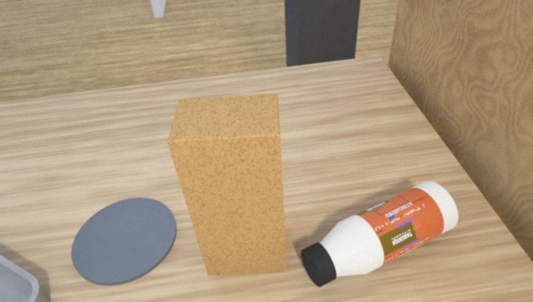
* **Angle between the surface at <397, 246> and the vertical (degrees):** 23
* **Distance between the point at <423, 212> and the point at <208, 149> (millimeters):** 179
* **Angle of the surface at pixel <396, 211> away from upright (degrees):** 88
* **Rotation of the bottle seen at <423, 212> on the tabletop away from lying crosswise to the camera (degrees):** 27
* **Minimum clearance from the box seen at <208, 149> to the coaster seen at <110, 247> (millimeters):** 33
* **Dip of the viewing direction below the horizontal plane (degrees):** 41
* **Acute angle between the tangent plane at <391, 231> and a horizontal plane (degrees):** 33
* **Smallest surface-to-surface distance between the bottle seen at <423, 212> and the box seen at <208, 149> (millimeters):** 11
